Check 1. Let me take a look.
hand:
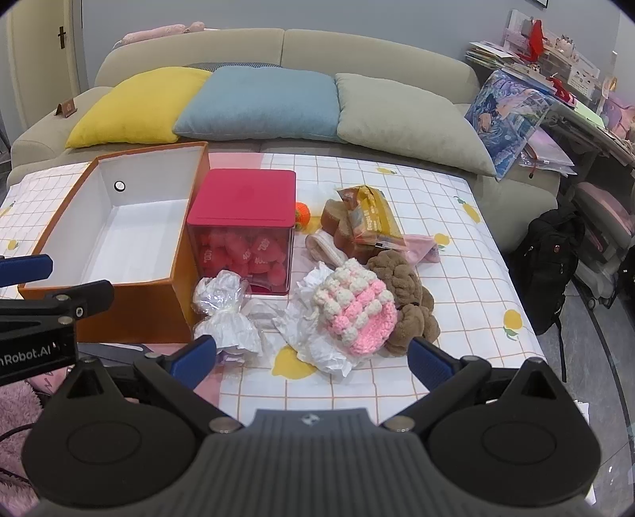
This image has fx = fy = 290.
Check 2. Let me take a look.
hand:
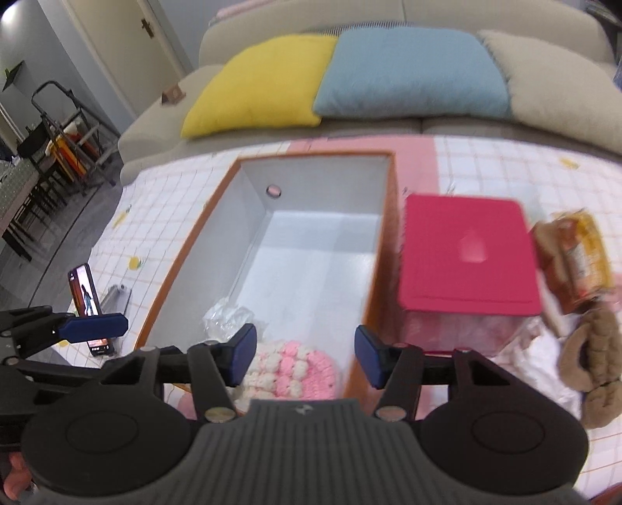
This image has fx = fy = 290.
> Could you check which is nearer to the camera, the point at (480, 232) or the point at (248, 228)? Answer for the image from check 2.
Measured from the camera, the closer of the point at (480, 232) and the point at (248, 228) is the point at (480, 232).
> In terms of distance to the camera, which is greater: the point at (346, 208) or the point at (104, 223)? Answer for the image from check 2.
Between the point at (104, 223) and the point at (346, 208), the one that lies farther from the camera is the point at (104, 223).
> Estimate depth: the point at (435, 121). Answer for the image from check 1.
The distance from the camera to the point at (435, 121) comes out to 67.5 cm.
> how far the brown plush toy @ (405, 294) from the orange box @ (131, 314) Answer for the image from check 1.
The orange box @ (131, 314) lies at a distance from the brown plush toy @ (405, 294) of about 31.1 cm.
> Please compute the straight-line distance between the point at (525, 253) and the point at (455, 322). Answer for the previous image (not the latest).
Straight-line distance, the point at (525, 253) to the point at (455, 322): 60.4 cm.
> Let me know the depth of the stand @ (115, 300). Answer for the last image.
The distance from the camera to the stand @ (115, 300) comes out to 46.1 cm.
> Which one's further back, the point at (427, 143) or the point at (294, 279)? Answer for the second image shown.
From the camera's viewpoint, the farther of the point at (427, 143) and the point at (294, 279) is the point at (427, 143).
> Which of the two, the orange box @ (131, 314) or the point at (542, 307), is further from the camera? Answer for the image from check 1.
Seen from the camera, of the orange box @ (131, 314) and the point at (542, 307) the further one is the point at (542, 307).
